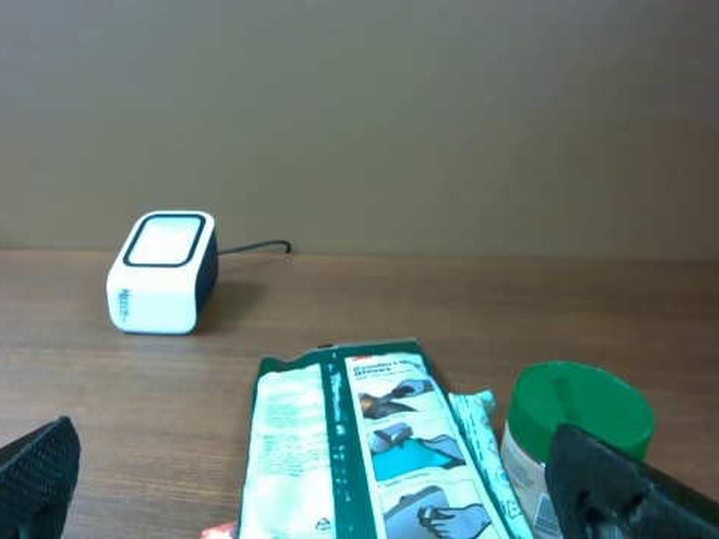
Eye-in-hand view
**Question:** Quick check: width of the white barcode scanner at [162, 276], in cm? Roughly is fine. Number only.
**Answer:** 10

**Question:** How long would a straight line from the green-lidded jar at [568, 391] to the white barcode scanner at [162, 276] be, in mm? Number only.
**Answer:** 348

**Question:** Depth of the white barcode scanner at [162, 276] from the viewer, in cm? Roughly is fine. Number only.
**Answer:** 46

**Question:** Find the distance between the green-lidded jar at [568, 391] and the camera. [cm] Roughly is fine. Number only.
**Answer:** 26

